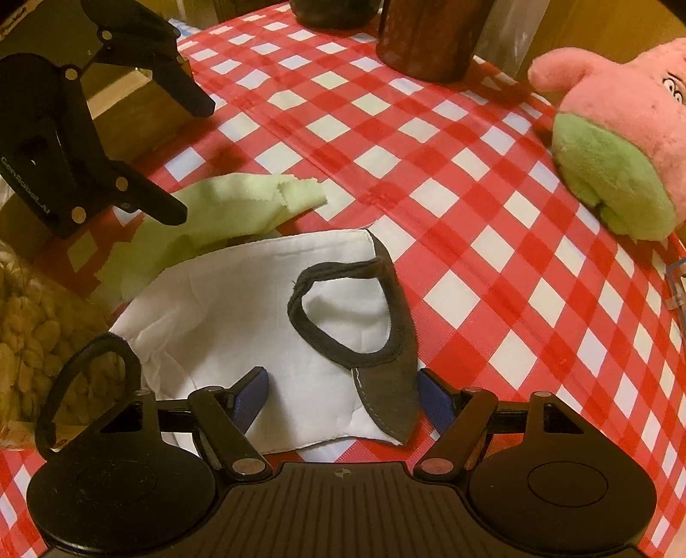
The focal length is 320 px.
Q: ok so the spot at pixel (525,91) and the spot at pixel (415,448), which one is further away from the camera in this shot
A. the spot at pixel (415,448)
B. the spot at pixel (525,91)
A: B.
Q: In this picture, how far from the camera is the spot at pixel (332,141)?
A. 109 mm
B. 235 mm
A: B.
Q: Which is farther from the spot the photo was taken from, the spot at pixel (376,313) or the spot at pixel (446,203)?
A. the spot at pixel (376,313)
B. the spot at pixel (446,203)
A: B.
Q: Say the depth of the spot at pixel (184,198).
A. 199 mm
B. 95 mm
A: A.
